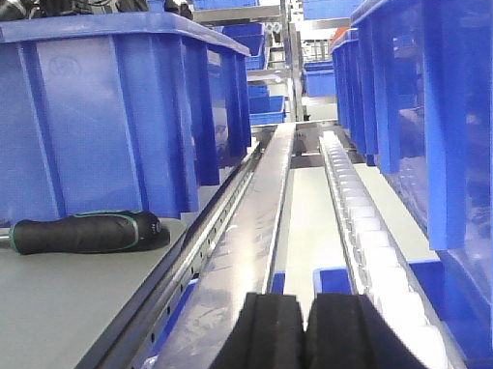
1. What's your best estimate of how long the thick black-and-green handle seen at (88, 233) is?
roughly 11.2 cm
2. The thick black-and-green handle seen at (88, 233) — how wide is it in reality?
roughly 3.1 cm
